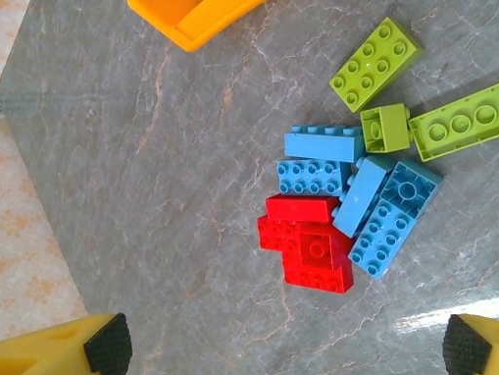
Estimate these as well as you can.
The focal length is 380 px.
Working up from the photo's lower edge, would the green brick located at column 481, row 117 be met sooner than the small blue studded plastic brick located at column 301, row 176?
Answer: no
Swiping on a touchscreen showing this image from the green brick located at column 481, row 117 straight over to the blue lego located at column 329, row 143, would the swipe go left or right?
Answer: left
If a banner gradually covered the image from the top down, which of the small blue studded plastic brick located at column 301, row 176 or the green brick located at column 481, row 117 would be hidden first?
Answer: the green brick
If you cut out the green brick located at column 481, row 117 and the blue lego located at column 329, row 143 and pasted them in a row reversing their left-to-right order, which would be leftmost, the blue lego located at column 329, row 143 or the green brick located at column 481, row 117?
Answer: the green brick
